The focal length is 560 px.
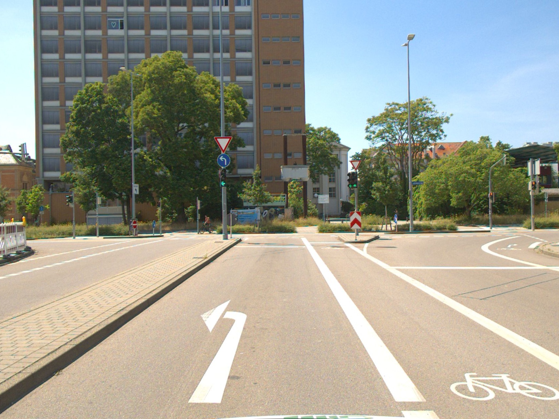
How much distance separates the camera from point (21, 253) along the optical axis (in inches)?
836

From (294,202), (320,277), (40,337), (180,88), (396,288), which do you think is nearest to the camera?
(40,337)

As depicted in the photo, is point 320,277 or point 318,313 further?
point 320,277

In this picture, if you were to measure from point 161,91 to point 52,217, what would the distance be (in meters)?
26.1

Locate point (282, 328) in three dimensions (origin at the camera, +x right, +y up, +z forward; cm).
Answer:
(4, -147, 737)

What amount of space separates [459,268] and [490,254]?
5.37 m

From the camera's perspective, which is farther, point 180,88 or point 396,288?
point 180,88

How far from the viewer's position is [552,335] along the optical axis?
22.4 ft

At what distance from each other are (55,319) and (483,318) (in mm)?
5794

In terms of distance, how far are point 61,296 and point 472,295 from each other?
7.43 meters

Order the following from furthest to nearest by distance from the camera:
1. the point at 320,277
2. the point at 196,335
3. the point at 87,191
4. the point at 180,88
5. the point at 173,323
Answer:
the point at 180,88 > the point at 87,191 > the point at 320,277 > the point at 173,323 > the point at 196,335

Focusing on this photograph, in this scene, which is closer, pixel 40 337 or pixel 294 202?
pixel 40 337

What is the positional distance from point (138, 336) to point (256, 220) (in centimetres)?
5659

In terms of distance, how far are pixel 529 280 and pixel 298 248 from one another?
36.9 feet

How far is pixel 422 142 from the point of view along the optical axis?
77.9 metres

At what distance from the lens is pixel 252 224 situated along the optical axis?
6179 centimetres

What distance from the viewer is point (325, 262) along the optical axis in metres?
16.6

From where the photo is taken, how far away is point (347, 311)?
863 cm

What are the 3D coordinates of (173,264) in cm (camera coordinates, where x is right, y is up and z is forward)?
(-273, -134, 1459)

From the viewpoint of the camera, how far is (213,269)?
14433 mm

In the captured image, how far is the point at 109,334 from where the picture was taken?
681 centimetres

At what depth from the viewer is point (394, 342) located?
6.58m

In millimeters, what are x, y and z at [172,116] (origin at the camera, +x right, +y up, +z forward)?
(-12215, 10138, 64639)
